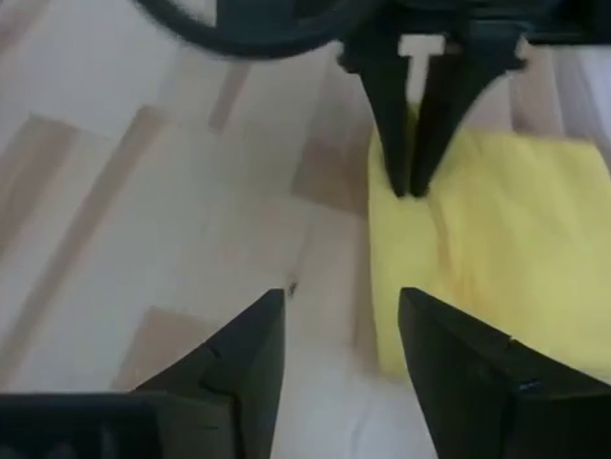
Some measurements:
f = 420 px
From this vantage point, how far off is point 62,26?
23.1 cm
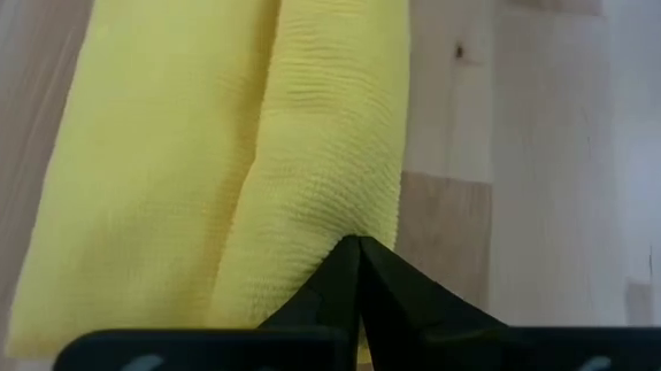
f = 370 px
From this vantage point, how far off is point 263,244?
8.9 cm
